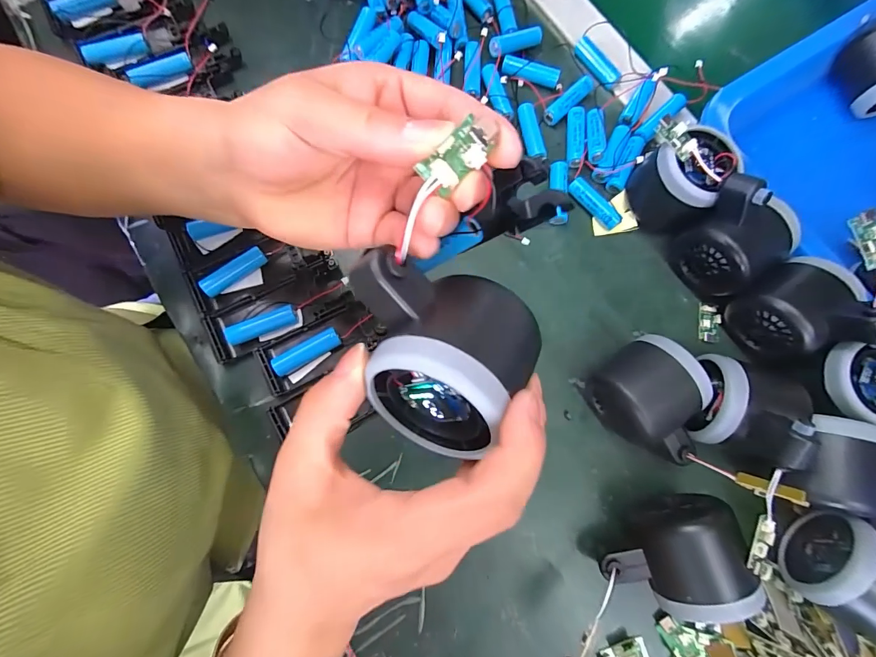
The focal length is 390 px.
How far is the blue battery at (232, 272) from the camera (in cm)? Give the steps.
Edge pixels: (202, 291), (263, 253)
Physical size ≈ 5.4 cm
Size in pixels = √((263 − 202)² + (291 − 253)²) = 72 px
Distance from the camera = focal length × physical size ÷ size in pixels = 390 × 5.4 ÷ 72 = 29.2 cm
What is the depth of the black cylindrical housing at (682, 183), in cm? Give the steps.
Edge pixels: (637, 223), (734, 143)
Physical size ≈ 9.3 cm
Size in pixels = √((734 − 637)² + (223 − 143)²) = 126 px
Distance from the camera = focal length × physical size ÷ size in pixels = 390 × 9.3 ÷ 126 = 28.8 cm
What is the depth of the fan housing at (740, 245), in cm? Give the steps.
Edge pixels: (688, 287), (778, 198)
Physical size ≈ 8.8 cm
Size in pixels = √((778 − 688)² + (287 − 198)²) = 127 px
Distance from the camera = focal length × physical size ÷ size in pixels = 390 × 8.8 ÷ 127 = 27.0 cm
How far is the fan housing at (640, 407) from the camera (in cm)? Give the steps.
Edge pixels: (599, 365), (701, 413)
Physical size ≈ 7.6 cm
Size in pixels = √((701 − 599)² + (413 − 365)²) = 113 px
Distance from the camera = focal length × physical size ÷ size in pixels = 390 × 7.6 ÷ 113 = 26.2 cm
